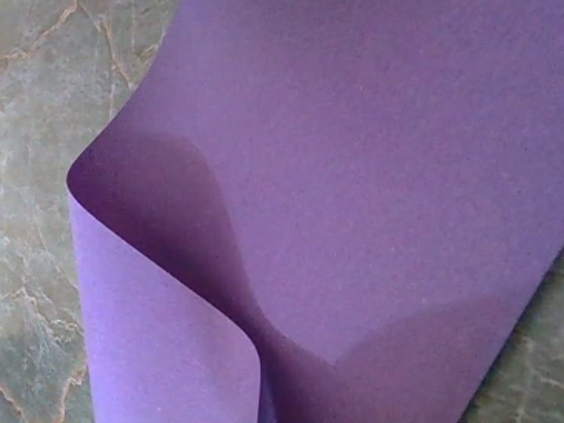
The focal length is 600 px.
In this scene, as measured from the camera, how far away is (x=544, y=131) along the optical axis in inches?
2.75

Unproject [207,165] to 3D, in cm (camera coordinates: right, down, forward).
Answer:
(-1.4, -0.9, 11.5)

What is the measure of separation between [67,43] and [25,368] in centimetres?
9.8

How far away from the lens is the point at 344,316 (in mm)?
88

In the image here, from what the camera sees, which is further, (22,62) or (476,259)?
(22,62)

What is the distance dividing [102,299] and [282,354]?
0.203ft

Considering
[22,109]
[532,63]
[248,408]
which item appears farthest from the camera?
[22,109]

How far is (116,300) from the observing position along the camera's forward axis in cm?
13.6

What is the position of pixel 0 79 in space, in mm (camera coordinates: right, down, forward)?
(-98, -46, 209)

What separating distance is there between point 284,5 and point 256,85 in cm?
1.4

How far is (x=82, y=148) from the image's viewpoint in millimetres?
158

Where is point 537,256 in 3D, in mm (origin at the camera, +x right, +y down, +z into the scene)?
(29, 5, 70)

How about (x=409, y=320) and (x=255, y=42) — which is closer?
(x=409, y=320)

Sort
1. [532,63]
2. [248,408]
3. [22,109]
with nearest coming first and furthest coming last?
[532,63] → [248,408] → [22,109]

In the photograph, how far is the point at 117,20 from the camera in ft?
0.488

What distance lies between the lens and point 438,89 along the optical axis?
0.079m

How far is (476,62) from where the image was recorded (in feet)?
0.249

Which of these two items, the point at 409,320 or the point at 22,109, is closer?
the point at 409,320

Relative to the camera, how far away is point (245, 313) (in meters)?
0.104

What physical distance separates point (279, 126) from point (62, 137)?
9.2cm

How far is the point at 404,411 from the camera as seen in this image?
81 millimetres

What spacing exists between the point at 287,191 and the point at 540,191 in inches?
1.59

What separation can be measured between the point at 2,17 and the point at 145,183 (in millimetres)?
123
